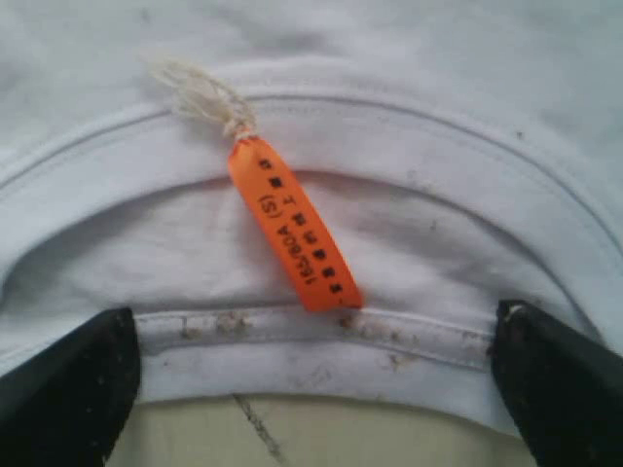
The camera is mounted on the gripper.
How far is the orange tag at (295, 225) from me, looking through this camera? 4.0 inches
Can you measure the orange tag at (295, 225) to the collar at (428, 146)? 1.5 inches
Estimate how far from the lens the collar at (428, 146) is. 4.4 inches
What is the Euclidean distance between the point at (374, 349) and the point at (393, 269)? 0.8 inches
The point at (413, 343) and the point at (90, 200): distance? 3.3 inches
